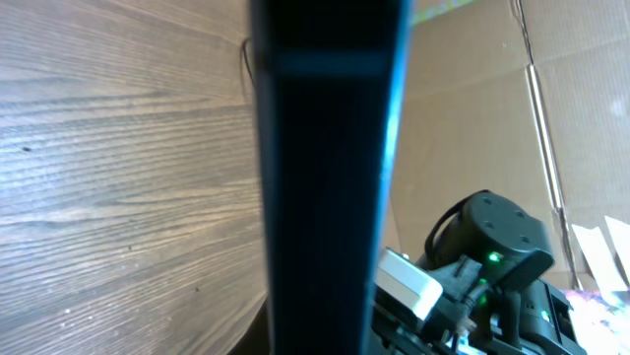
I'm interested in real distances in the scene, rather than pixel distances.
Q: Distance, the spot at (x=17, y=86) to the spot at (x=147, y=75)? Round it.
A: Roughly 0.12 metres
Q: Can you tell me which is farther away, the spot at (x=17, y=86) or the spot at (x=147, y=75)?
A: The spot at (x=147, y=75)
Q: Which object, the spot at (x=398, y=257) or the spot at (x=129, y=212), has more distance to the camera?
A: The spot at (x=129, y=212)
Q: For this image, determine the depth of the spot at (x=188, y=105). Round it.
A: Roughly 0.41 metres
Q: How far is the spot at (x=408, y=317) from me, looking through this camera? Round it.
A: Roughly 0.19 metres
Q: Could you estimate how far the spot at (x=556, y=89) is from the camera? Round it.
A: Roughly 0.81 metres
